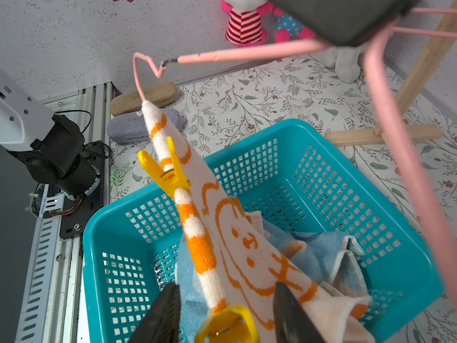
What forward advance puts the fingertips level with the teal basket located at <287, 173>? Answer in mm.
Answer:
304 millimeters ahead.
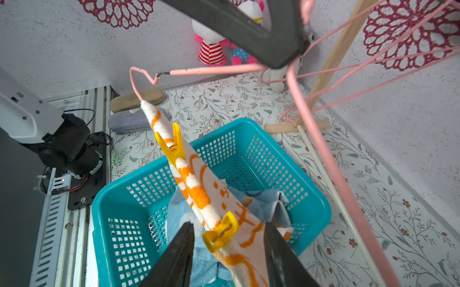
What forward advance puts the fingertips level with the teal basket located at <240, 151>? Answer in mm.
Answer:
323 millimeters ahead.
